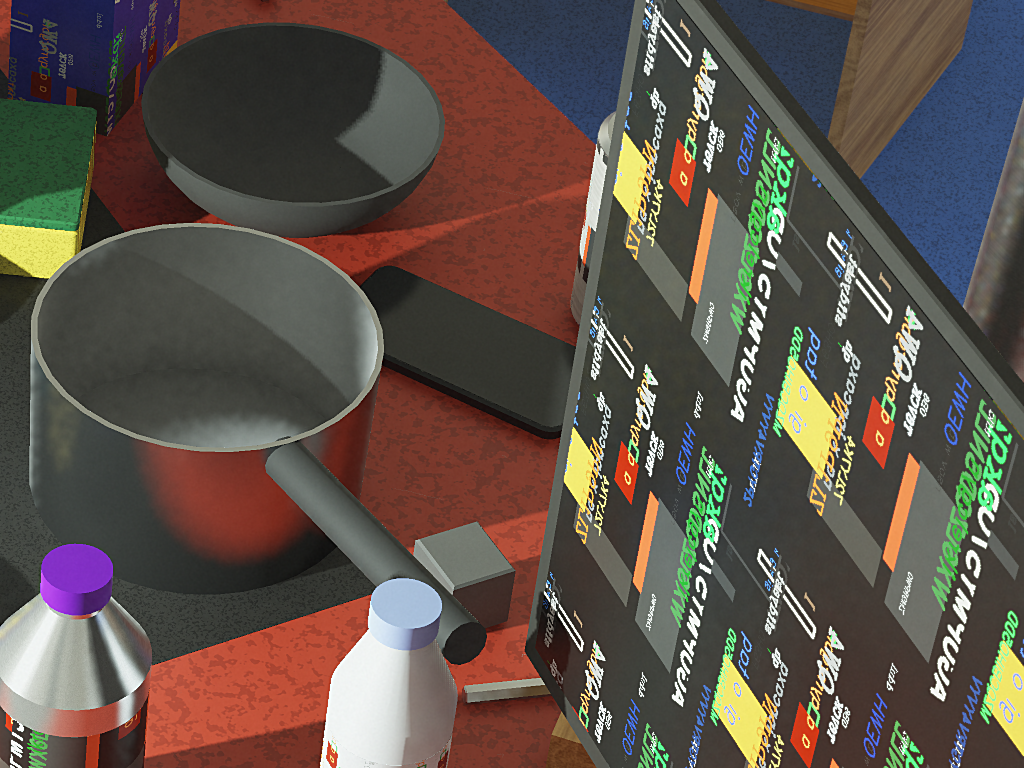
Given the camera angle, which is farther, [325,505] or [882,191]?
[882,191]

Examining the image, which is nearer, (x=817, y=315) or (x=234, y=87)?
(x=817, y=315)

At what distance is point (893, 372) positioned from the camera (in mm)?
1296

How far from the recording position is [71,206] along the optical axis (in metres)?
1.96

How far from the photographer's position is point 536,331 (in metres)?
1.98

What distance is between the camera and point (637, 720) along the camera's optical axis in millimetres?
1551

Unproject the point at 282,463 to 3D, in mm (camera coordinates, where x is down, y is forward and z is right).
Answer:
(37, 1754, -107)

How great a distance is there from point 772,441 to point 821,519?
0.04 m

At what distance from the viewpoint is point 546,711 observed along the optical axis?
70.22 inches

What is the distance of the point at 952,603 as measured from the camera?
1290 millimetres

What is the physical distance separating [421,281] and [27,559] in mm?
295

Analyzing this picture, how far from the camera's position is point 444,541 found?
1810mm

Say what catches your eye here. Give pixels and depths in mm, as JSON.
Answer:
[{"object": "bottle", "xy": [393, 687], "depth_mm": 1586}, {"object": "pot", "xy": [219, 380], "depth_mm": 1929}]

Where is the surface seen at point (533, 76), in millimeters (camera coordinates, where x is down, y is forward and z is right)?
(-309, 3785, 22)

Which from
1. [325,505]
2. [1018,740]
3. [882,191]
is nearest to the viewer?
[1018,740]

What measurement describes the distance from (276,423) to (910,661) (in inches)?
25.32

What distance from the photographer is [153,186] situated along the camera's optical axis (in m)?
2.05

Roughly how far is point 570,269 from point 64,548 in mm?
515
